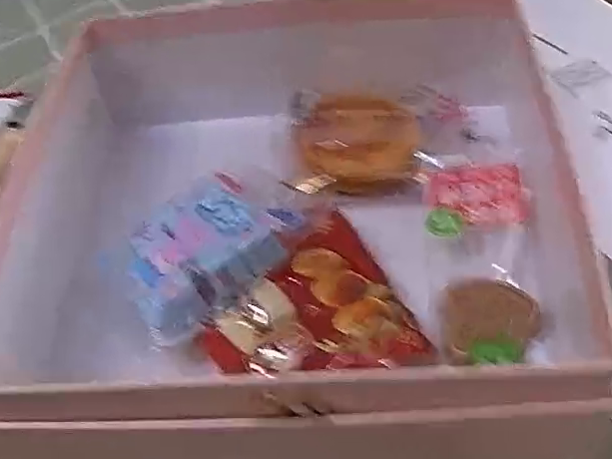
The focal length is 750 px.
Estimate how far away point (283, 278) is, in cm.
26.7
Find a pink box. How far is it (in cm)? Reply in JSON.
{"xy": [278, 437], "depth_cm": 20.2}
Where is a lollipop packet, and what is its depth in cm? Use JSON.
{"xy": [482, 257], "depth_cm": 27.1}
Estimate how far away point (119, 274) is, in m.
0.295
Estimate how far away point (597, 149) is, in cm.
31.9
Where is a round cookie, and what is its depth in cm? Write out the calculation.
Pixel: (357, 143)
Edge pixels: (295, 143), (419, 143)
Span in the image = 419 - 295 = 124 px
Real span ~ 5.2 cm
Depth = focal length * real span / span in the image = 750 * 5.2 / 124 = 31.5 cm
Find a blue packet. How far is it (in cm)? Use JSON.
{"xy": [203, 247], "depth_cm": 26.7}
